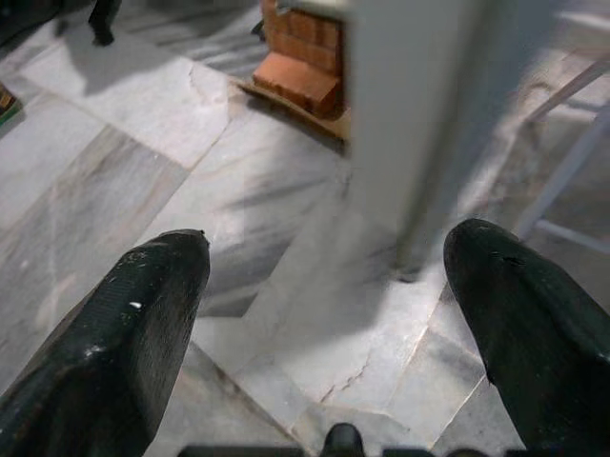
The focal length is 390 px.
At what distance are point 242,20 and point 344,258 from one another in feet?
2.57

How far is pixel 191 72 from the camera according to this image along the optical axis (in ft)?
3.48

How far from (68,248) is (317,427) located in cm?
67.4

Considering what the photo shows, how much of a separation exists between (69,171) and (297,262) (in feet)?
2.11

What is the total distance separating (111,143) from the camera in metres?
1.00

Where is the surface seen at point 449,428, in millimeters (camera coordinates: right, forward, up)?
(237, 643, -334)

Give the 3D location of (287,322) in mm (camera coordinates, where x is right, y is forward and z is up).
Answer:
(-38, 749, -181)

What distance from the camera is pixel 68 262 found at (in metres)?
0.87

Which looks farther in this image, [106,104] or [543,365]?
[106,104]

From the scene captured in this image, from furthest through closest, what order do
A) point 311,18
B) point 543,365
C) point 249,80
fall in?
point 249,80 > point 311,18 > point 543,365

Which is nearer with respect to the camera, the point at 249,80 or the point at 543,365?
the point at 543,365

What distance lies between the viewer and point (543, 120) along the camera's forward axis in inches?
34.28

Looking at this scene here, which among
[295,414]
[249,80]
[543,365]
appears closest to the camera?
[543,365]

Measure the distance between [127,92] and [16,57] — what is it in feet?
1.43

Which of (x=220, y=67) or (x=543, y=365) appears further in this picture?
(x=220, y=67)

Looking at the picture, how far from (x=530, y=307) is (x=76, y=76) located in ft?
4.39

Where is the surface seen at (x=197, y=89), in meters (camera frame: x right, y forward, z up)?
(-0.290, 1.032, 0.370)

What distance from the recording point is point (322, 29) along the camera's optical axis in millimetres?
831

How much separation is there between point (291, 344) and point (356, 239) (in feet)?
0.82

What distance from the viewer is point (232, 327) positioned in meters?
0.76

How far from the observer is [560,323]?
6.2 centimetres

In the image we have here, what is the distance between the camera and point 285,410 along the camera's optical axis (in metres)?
0.68

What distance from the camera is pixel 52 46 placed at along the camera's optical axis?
3.881 ft
